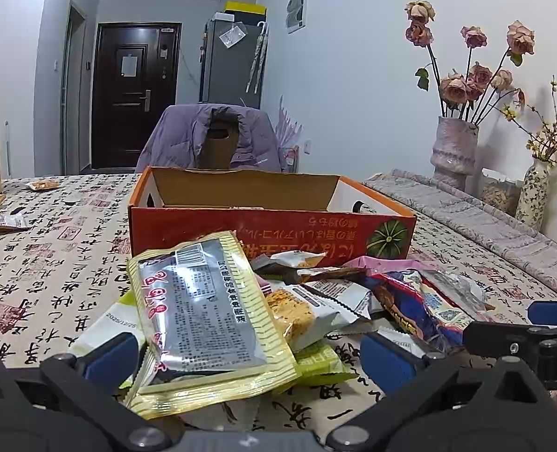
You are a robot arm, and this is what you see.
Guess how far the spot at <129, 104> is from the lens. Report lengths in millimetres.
Close to 4264 millimetres.
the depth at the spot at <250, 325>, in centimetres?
20 centimetres.
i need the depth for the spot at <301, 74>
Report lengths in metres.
About 2.26 metres.
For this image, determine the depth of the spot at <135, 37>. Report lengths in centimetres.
397 centimetres or so.
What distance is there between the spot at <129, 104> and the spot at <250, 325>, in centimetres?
It's about 485 centimetres.
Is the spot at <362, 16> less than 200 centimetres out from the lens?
Yes
